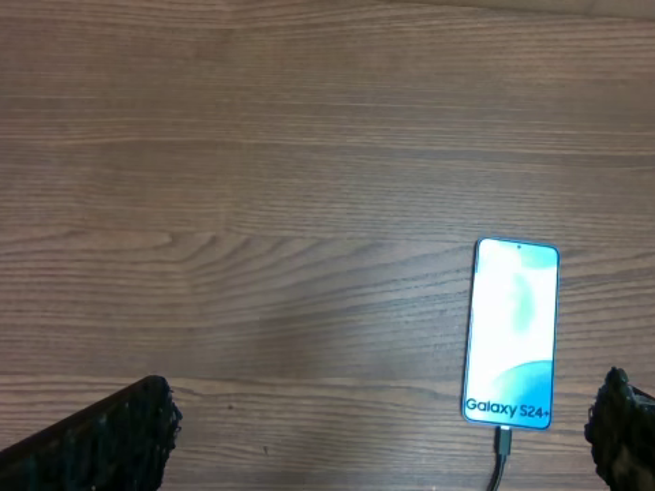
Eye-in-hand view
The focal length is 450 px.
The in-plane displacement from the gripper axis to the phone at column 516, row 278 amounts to 0.11 metres to the right and 0.13 metres down.
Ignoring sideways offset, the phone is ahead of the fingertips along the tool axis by 0.27 metres.
